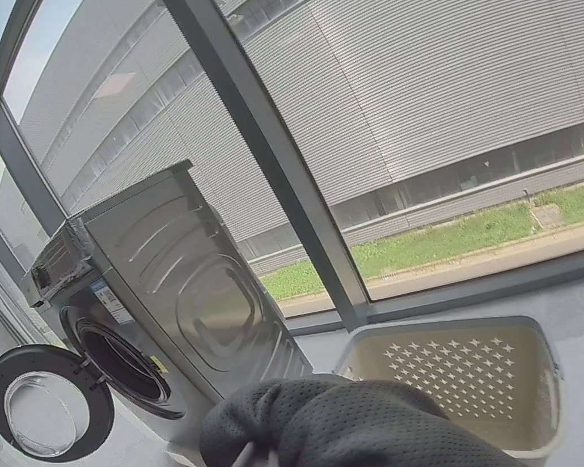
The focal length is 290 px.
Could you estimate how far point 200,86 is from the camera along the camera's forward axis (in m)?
0.939

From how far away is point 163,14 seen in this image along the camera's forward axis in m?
0.848

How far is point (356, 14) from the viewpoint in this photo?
2.374ft

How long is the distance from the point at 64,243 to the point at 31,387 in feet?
2.078

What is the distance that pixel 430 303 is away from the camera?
97.8 cm

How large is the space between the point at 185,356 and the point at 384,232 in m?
0.754

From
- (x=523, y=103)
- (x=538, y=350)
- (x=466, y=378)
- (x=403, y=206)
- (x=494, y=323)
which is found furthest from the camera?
(x=403, y=206)

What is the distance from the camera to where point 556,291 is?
77.2 centimetres

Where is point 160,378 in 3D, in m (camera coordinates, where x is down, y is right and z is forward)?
(0.369, -0.342, 0.660)

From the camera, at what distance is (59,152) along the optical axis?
134.8 cm

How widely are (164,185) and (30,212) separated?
170.8cm

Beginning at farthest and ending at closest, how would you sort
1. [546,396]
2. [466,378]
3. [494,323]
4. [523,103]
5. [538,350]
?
[523,103]
[466,378]
[494,323]
[538,350]
[546,396]

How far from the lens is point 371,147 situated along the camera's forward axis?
895 mm

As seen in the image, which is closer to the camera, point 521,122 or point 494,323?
point 494,323

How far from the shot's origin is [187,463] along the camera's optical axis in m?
0.843

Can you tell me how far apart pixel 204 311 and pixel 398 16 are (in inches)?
36.91

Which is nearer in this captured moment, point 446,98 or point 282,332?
point 446,98

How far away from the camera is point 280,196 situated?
90.1cm

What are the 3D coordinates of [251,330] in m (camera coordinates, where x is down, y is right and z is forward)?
(0.277, -0.116, 0.808)

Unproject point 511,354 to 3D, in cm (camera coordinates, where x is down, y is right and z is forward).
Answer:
(20.7, 40.0, 42.9)

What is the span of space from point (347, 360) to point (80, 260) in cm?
56.0

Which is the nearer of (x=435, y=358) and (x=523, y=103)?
(x=435, y=358)

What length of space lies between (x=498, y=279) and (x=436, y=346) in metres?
0.599
